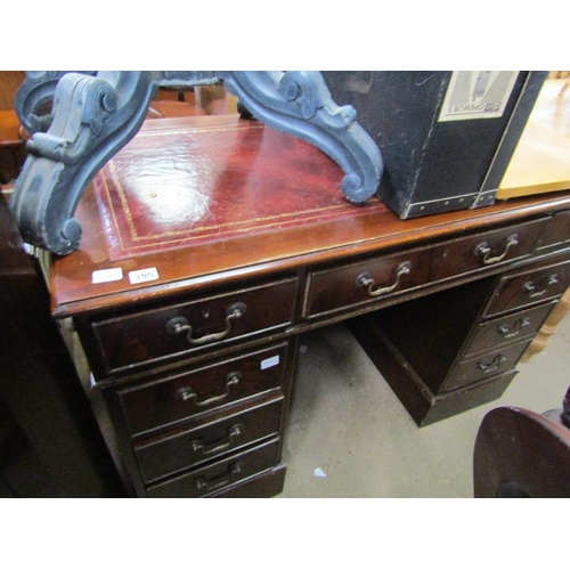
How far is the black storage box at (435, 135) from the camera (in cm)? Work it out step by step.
Endpoints: (320, 72), (548, 72)
Physical size ≈ 38.0 cm
Apparent size = 548 - 320 = 228 px
Focal length ≈ 370 px
Depth = focal length × physical size / apparent size = 370 × 38.0 / 228 = 61.7 cm
